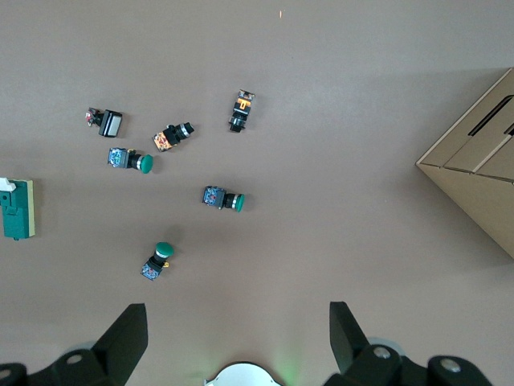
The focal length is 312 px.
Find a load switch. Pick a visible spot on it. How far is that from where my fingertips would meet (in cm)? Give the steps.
Where the fingertips would meet: at (238, 307), depth ~ 16.4 cm
Load switch: at (16, 209), depth ~ 61.5 cm
Forward = object depth - fingertip depth = 61.5 - 16.4 = 45.1 cm
Right of the fingertips ~ -47.4 cm
Down from the fingertips ~ -2.9 cm
Straight-line distance = sqrt(forward**2 + right**2 + down**2) = sqrt(45.1**2 + (-47.4)**2 + (-2.9)**2) = 65.5 cm
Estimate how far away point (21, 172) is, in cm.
63.9
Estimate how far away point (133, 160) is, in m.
0.603
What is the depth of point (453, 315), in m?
0.675
